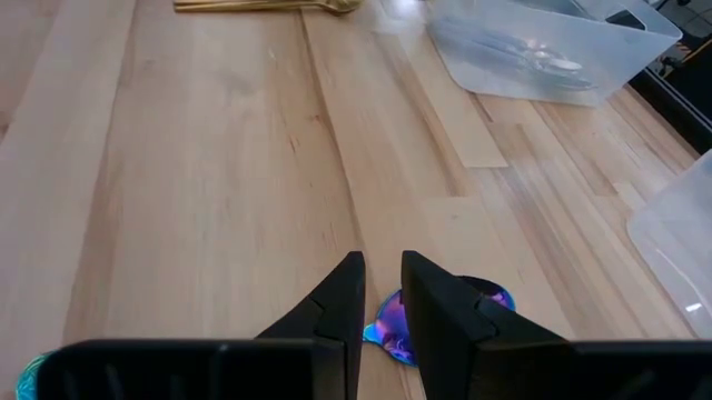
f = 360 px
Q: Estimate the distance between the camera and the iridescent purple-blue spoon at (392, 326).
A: 174 mm
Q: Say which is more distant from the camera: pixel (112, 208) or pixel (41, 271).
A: Pixel (112, 208)
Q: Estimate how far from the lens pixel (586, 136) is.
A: 335 mm
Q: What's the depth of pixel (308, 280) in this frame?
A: 184 mm
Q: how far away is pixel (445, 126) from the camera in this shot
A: 290 mm
